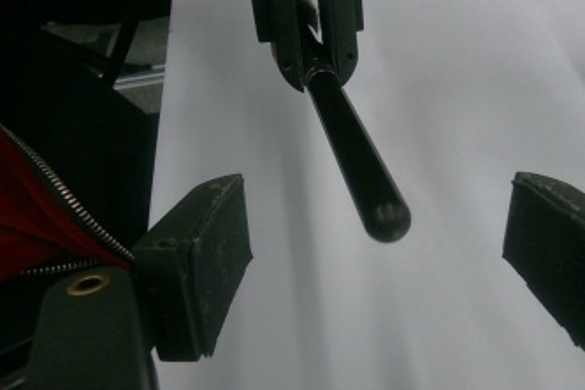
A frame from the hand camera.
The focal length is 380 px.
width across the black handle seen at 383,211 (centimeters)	1.1
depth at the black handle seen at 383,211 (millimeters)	90
